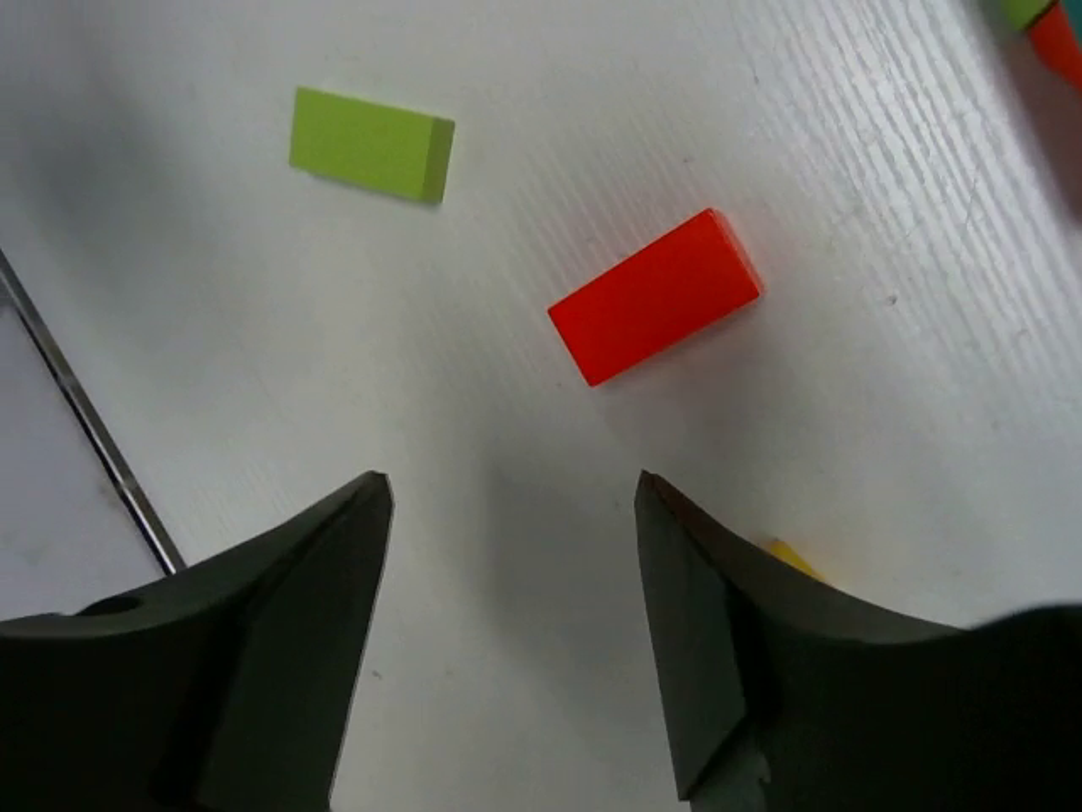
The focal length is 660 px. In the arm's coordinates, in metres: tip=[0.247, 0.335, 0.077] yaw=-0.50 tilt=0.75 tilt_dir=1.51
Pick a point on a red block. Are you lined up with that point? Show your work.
Red block: at (688, 278)
Going straight down, the gripper lands at: (595, 429)
Gap right in the picture ≈ 0.030 m
Gap up in the picture ≈ 0.047 m
Picture right, in the arm's axes = (cos(yaw), sin(yaw)) = (cos(-0.50), sin(-0.50)) = (0.878, -0.479)
Picture up, in the arm's axes = (-sin(yaw), cos(yaw)) = (0.479, 0.878)
Move = gap right × picture right + gap up × picture up = 0.030 × (0.878, -0.479) + 0.047 × (0.479, 0.878) = (0.049, 0.027) m
Target = tip + move = (0.247, 0.335) + (0.049, 0.027) = (0.296, 0.362) m
Distance to move = √(0.049² + 0.027²) = 0.056 m
Lined up (within 0.02 m)? 0.056 ≥ 0.02, so no
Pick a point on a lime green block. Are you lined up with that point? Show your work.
Lime green block: at (393, 151)
Going straight down, the gripper lands at: (595, 429)
Gap right in the picture ≈ -0.061 m
Gap up in the picture ≈ 0.083 m
Picture right, in the arm's axes = (cos(yaw), sin(yaw)) = (cos(-0.50), sin(-0.50)) = (0.878, -0.479)
Picture up, in the arm's axes = (-sin(yaw), cos(yaw)) = (0.479, 0.878)
Move = gap right × picture right + gap up × picture up = -0.061 × (0.878, -0.479) + 0.083 × (0.479, 0.878) = (-0.014, 0.102) m
Target = tip + move = (0.247, 0.335) + (-0.014, 0.102) = (0.233, 0.437) m
Distance to move = √((-0.014)² + 0.102²) = 0.103 m
Lined up (within 0.02 m)? 0.103 ≥ 0.02, so no
